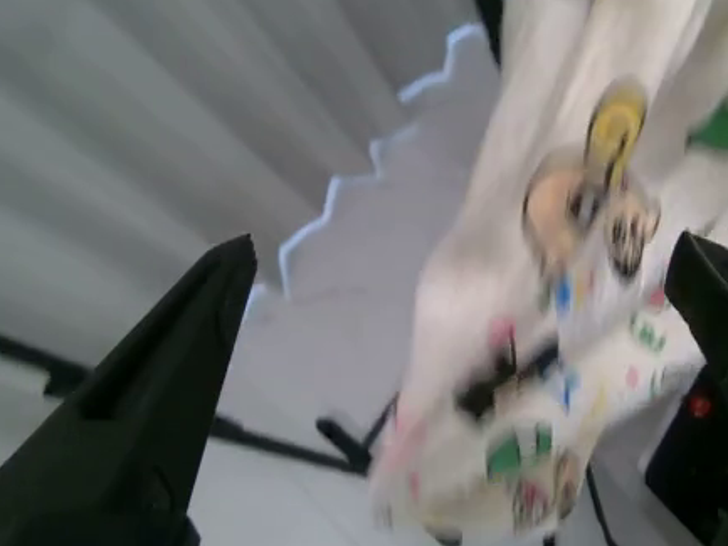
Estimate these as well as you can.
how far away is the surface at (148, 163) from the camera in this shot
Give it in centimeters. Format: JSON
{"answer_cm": 119.8}
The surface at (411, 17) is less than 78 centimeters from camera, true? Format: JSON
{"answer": false}
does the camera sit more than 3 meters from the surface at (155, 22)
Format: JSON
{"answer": false}
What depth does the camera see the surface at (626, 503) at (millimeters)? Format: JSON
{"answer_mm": 742}
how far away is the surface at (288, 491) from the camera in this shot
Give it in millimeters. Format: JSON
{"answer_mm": 1217}
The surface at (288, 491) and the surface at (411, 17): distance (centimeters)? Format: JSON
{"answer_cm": 120.1}
